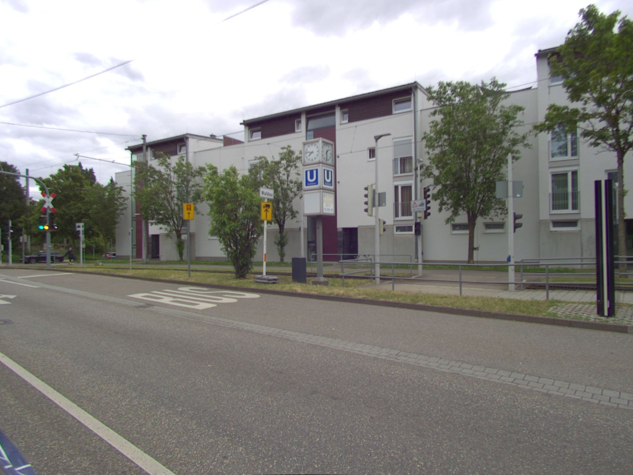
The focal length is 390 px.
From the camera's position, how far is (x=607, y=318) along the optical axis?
678 centimetres

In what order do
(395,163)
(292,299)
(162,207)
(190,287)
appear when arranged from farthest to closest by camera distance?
1. (162,207)
2. (395,163)
3. (190,287)
4. (292,299)

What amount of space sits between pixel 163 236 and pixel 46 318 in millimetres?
29045

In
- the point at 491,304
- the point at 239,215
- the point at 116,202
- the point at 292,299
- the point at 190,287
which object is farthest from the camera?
the point at 116,202

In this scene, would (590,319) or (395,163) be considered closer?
(590,319)

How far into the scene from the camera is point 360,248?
3174 cm

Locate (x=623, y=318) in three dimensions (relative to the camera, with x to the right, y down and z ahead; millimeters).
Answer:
(5034, 1296, 6650)

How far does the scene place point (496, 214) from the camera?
20.5 metres

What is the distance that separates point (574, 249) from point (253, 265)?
1643cm

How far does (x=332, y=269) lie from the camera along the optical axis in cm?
2282

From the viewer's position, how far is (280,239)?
27361 mm

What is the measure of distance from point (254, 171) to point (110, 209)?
21516 mm

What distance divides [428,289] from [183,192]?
81.3 feet

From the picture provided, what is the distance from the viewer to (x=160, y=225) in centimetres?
3260

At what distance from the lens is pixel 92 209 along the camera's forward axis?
39.4 m

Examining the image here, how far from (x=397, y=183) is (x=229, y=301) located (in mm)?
17109

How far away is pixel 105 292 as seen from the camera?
43.4 feet

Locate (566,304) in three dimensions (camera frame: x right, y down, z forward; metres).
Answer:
(5.13, 1.33, 8.28)

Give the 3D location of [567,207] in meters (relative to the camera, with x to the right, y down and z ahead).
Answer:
(12.86, -1.51, 20.72)

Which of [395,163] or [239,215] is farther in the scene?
[395,163]

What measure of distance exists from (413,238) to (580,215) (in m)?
8.58

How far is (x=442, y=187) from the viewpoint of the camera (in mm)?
21462

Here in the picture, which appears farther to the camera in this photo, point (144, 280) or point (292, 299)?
point (144, 280)
